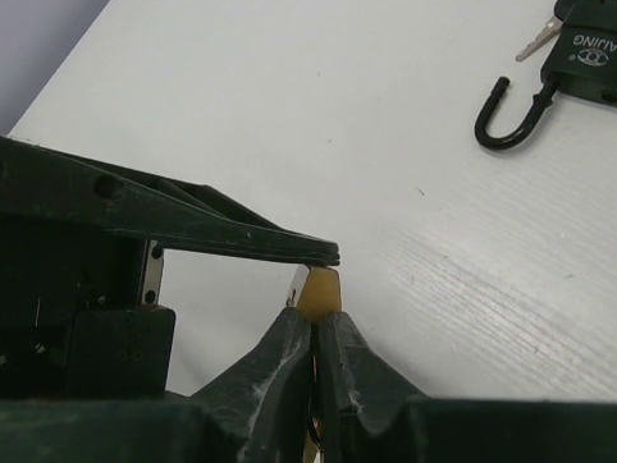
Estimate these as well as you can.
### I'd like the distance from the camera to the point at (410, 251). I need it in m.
Approximately 0.328m.

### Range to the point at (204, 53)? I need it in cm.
Approximately 51.0cm.

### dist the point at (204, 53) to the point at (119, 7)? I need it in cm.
Approximately 19.1cm.

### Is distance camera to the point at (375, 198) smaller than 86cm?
Yep.

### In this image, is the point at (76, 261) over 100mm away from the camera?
Yep.

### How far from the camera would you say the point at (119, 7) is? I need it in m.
Approximately 0.621m.

